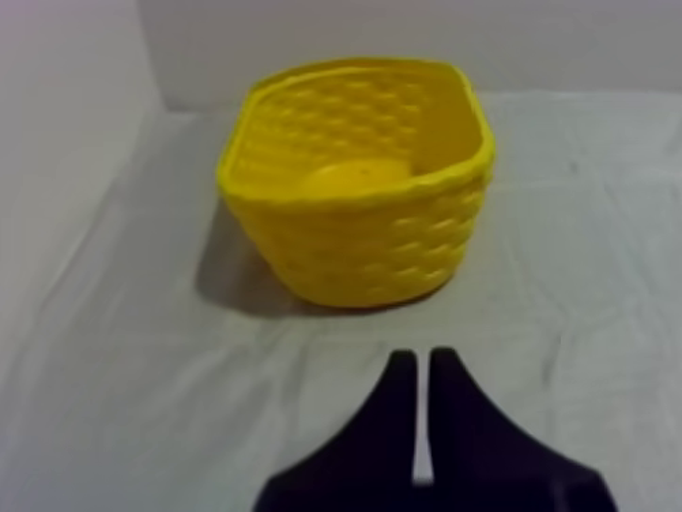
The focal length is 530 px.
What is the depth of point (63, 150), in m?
0.448
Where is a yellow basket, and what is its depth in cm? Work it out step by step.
Location: (362, 243)
Edge pixels: (219, 183), (486, 183)
Size in the image = 486 - 219 = 267 px
Physical size ~ 17.4 cm
Distance = focal length * physical size / size in the image = 530 * 17.4 / 267 = 34.5 cm
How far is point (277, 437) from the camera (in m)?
0.311
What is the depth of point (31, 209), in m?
0.398
